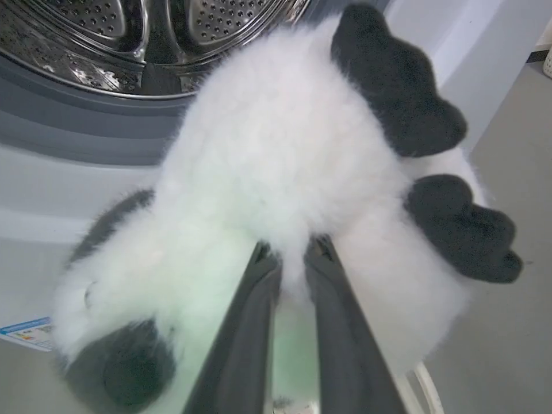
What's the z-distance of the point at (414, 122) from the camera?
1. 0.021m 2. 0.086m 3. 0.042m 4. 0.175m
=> 2
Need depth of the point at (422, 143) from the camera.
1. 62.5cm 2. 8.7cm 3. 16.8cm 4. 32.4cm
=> 2
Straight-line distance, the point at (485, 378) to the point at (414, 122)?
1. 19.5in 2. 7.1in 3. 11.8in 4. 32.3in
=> 1
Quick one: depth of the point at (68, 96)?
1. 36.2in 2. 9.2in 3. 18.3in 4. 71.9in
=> 2
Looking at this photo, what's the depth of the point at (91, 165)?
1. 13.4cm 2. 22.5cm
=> 2
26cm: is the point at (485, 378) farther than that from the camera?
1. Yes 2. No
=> 1
